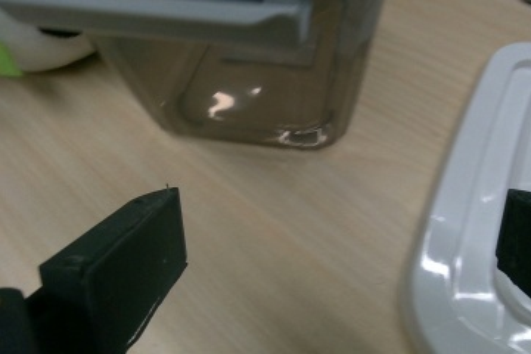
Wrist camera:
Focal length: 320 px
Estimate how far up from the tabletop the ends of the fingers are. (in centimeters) 6.1cm.
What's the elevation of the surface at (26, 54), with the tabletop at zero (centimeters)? 2.6cm.
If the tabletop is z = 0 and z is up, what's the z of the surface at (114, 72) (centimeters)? 0.0cm.
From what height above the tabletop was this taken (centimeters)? 15.9cm.
